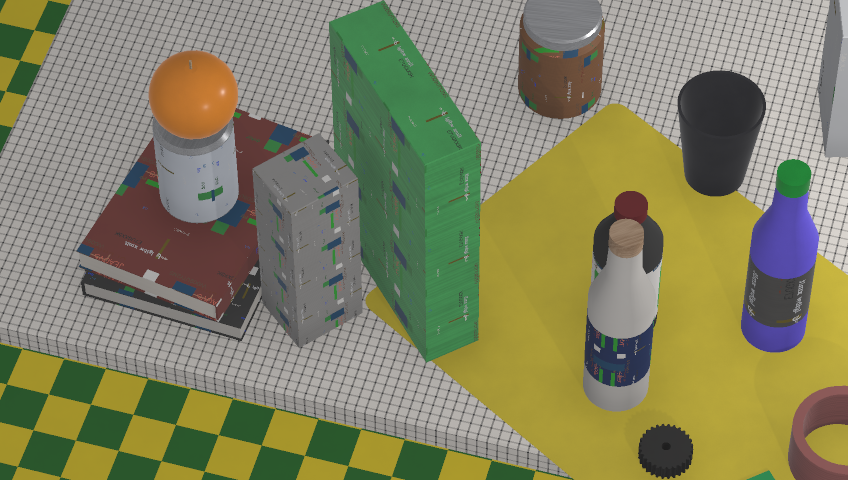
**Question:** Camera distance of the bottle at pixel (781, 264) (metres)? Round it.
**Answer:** 2.9 m

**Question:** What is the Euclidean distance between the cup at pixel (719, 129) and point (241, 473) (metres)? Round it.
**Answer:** 1.0 m

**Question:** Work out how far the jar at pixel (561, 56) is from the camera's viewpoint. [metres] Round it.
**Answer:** 3.1 m

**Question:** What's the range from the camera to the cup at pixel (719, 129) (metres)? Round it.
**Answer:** 3.2 m

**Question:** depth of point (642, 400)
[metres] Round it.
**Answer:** 3.0 m

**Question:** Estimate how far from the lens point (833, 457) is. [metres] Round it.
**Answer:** 3.0 m

